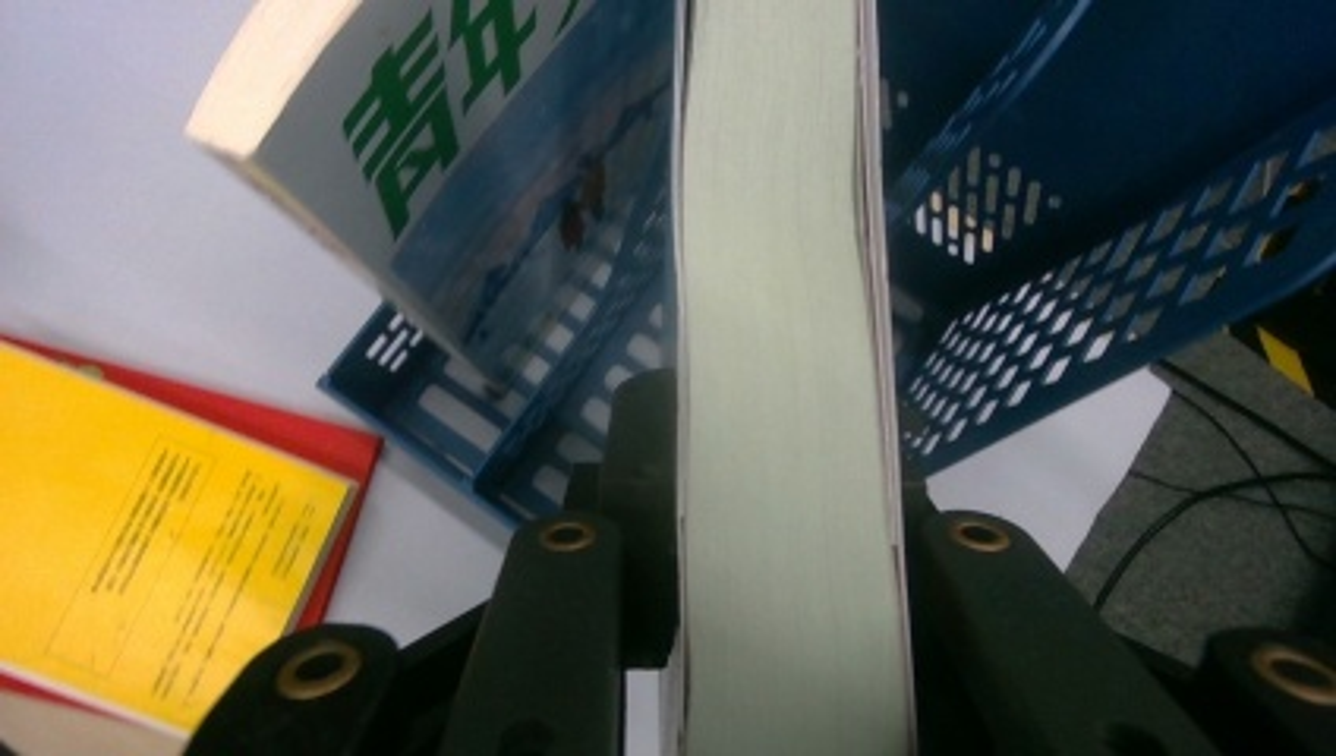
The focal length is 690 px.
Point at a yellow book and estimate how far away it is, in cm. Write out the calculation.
Location: (140, 537)
Edges: (67, 690), (180, 413)
Span in the image = sqrt((180 - 67)^2 + (690 - 413)^2) = 299 px
Physical span ≈ 14.5 cm
Distance from the camera = focal length * physical span / span in the image = 690 * 14.5 / 299 = 33.5 cm
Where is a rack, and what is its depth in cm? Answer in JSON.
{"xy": [1076, 285], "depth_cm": 28.1}
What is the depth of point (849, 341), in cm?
7.2
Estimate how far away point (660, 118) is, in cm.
36.3
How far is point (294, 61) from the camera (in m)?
0.15
